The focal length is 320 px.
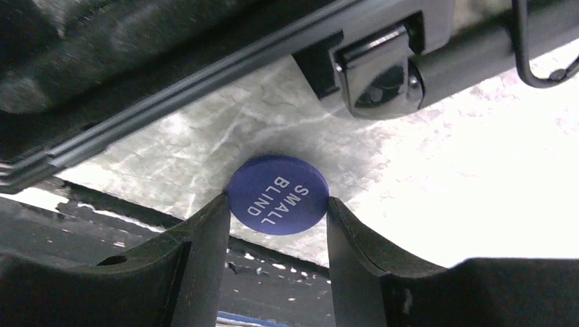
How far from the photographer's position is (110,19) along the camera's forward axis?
0.069m

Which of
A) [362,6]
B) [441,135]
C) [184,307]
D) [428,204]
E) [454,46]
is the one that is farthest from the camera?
[428,204]

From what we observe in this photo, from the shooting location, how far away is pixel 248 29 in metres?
0.062

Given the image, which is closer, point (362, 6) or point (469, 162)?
point (362, 6)

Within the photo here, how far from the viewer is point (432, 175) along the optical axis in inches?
6.48

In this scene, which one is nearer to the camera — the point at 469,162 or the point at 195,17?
the point at 195,17

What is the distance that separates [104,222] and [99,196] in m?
0.015

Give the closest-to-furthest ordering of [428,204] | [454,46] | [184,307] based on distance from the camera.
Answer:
1. [184,307]
2. [454,46]
3. [428,204]

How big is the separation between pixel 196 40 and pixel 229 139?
0.069 meters

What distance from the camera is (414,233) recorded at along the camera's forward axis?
0.194m

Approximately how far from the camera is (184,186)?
0.473 ft

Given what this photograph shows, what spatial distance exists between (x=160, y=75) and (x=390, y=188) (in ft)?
0.436

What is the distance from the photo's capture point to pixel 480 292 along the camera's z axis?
0.105 feet

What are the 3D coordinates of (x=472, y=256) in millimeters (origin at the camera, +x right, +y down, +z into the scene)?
(130, 66, 223)

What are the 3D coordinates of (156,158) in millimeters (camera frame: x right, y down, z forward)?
(-56, -2, 133)

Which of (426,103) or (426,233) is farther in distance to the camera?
(426,233)

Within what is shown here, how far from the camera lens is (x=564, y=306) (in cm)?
3.0

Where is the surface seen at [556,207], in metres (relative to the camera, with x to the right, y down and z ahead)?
(0.173, 0.028, 0.201)

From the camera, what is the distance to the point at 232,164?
0.461ft

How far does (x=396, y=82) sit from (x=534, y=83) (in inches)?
2.07

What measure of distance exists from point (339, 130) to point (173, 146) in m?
0.070

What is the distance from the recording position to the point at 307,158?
0.145 metres

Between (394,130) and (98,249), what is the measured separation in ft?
0.518
